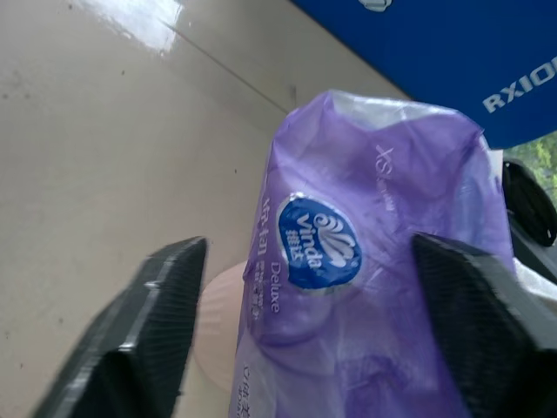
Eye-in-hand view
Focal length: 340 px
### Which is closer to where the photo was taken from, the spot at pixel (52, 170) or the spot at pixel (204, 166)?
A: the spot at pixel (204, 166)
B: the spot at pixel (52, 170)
B: the spot at pixel (52, 170)

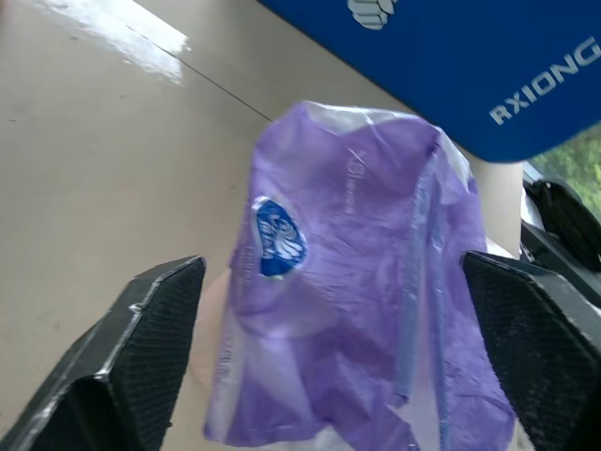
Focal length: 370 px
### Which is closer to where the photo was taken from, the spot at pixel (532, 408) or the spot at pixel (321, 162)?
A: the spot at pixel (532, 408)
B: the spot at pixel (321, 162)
A: the spot at pixel (532, 408)

